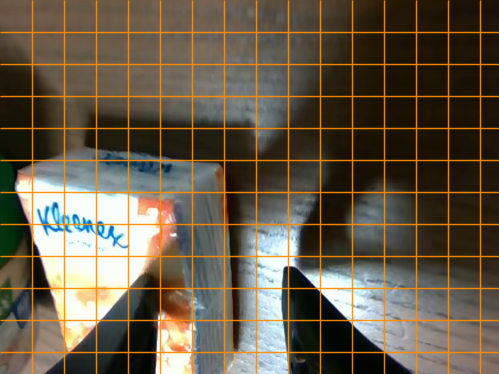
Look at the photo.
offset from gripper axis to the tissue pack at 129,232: Left: 20 mm and up: 19 mm
